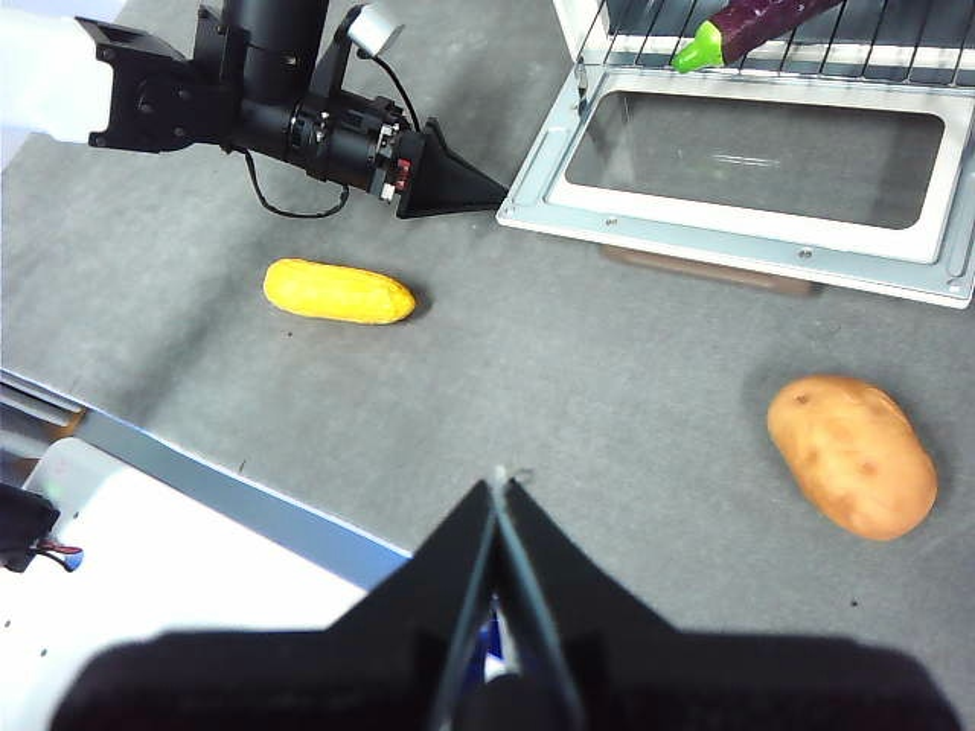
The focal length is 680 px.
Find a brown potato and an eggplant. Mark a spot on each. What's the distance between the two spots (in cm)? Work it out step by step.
Brown potato: pixel (849, 454), depth ≈ 33.8 cm
Eggplant: pixel (754, 28), depth ≈ 41.3 cm
Difference across the image ≈ 24.6 cm
Depth difference = 41.3 − 33.8 = 7.5 cm
Straight-line distance = √(difference across the image² + depth difference²) = √(24.6² + 7.5²) = 25.7 cm
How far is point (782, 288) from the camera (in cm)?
44.6
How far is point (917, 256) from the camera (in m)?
0.38
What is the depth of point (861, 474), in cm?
33.3
